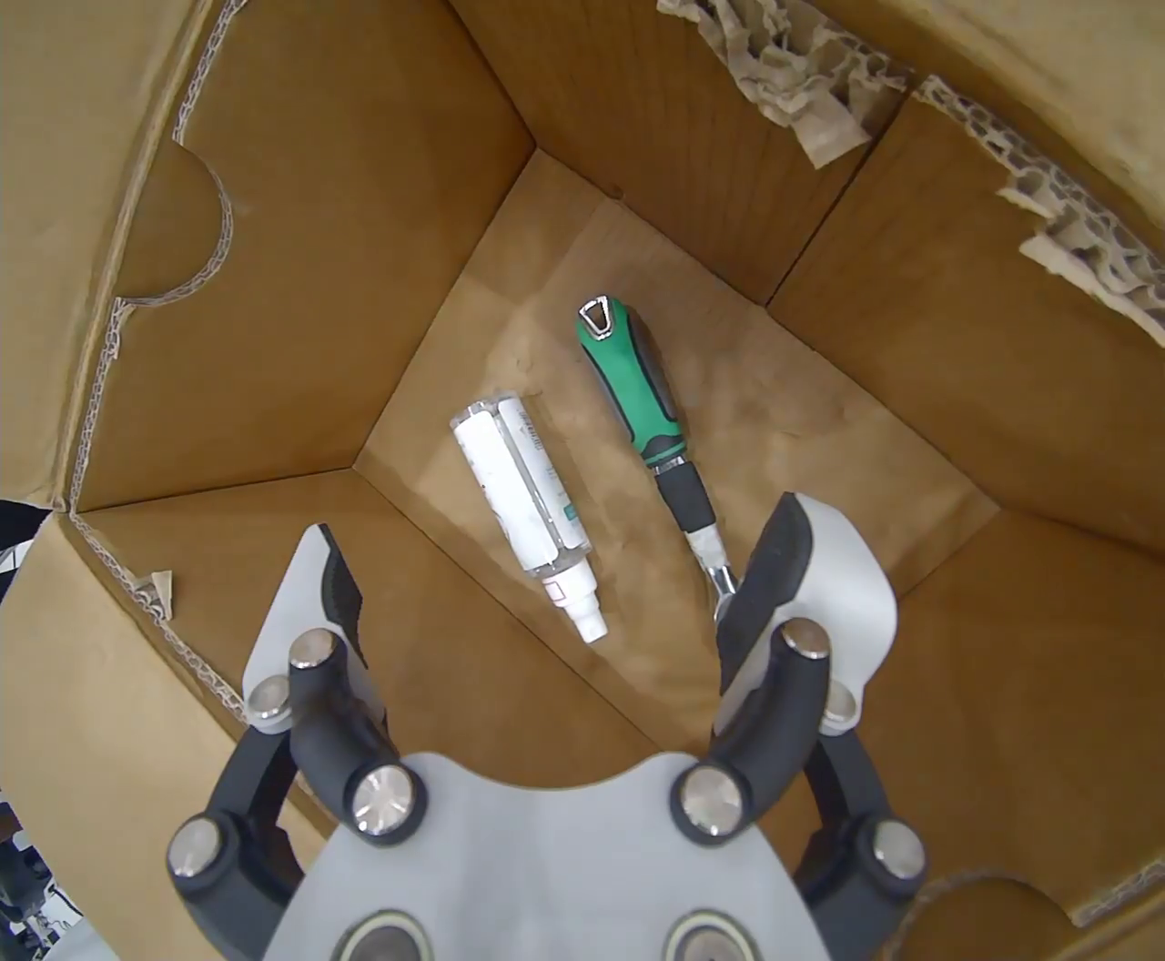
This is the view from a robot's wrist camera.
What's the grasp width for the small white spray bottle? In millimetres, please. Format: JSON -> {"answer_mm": 37}
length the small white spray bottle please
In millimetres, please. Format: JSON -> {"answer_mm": 140}
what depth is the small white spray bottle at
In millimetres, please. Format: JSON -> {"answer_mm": 219}
